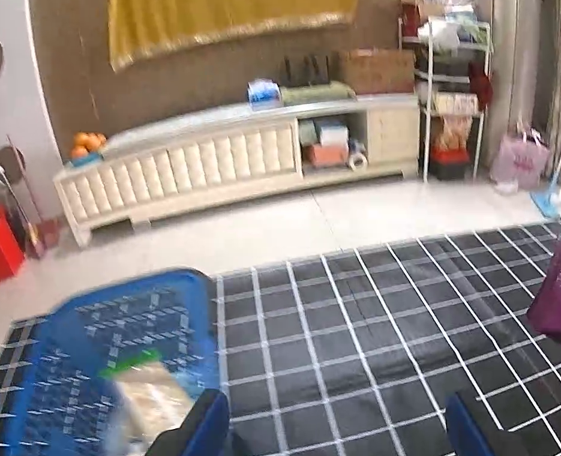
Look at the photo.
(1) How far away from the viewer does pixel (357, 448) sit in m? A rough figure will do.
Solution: Close to 0.3 metres.
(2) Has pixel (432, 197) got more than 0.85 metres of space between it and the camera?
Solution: yes
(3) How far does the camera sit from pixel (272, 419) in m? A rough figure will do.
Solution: Pixel (272, 419) sits about 0.3 metres away.
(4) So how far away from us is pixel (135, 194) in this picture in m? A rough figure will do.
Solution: Estimated at 1.6 metres.
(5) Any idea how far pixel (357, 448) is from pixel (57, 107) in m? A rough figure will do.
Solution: Around 2.1 metres, point to point.
